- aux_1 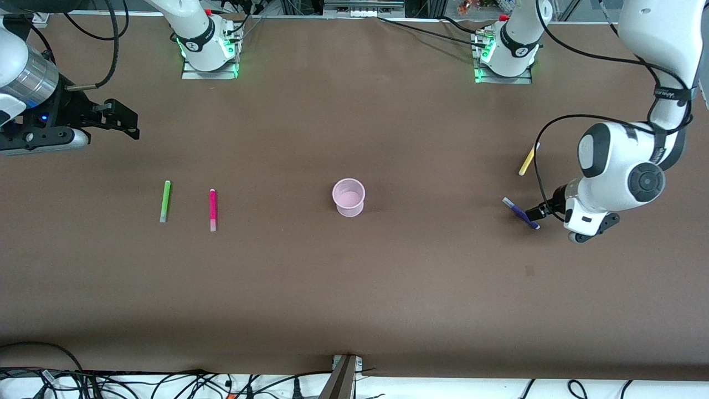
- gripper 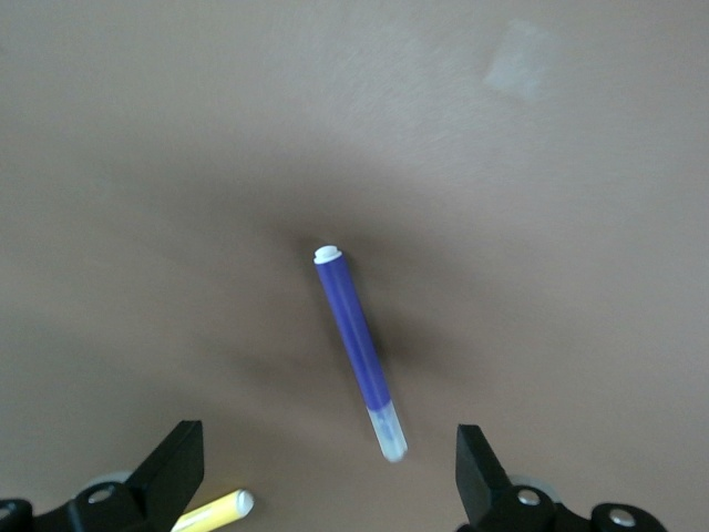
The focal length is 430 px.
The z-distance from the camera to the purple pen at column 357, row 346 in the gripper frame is 0.234 metres.
